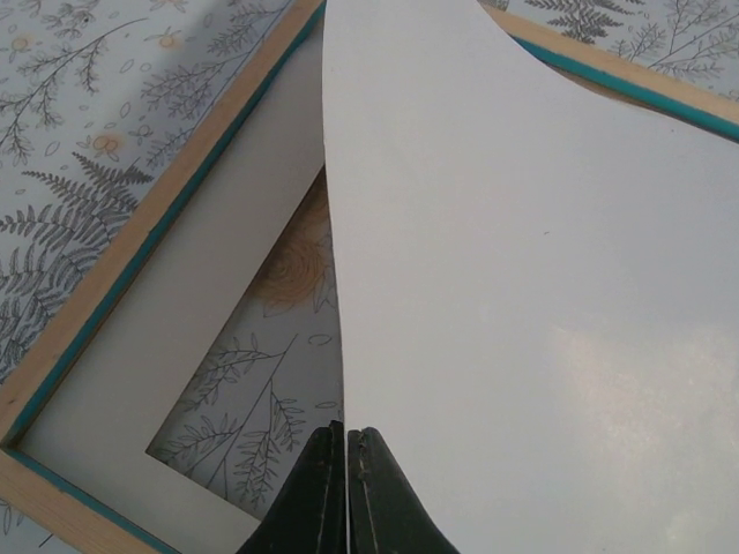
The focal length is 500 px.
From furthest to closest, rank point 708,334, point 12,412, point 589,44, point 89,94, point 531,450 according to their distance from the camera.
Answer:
point 589,44 → point 89,94 → point 708,334 → point 531,450 → point 12,412

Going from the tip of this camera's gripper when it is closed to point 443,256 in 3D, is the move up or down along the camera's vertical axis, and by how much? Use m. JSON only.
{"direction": "up", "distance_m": 0.044}

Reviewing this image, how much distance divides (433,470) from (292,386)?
0.073 metres

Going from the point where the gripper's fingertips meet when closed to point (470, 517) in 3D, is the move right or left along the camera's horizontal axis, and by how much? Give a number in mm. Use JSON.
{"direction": "right", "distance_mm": 48}

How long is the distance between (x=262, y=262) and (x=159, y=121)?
10.7 cm

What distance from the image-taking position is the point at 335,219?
0.842 feet

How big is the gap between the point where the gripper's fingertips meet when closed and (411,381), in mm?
144

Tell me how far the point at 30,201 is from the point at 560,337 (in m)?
0.281

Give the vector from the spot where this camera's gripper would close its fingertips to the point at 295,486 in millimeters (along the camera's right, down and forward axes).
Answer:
(-6, -5, -27)

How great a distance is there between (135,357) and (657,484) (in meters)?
0.245

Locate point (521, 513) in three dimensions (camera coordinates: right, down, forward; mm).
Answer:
(66, 103, 221)

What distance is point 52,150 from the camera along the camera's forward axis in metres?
0.263

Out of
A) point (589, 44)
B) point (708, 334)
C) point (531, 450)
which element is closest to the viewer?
point (531, 450)

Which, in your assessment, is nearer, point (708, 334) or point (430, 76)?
point (708, 334)

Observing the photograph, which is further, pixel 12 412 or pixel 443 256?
pixel 443 256

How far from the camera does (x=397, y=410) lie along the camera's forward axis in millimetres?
230

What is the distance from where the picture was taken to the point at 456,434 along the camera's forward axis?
0.755ft

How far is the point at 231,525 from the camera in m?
0.206

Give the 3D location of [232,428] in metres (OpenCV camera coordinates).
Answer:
(-0.062, 0.068, 0.220)

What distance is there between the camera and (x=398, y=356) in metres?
0.239

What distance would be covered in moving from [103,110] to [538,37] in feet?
0.827

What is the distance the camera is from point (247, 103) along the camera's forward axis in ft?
0.871

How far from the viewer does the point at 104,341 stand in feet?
0.750

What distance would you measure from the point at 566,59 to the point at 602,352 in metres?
0.164

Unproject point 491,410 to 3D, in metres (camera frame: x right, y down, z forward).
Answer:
(0.056, 0.062, 0.236)

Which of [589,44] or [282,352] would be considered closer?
[282,352]

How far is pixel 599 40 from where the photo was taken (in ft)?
1.038
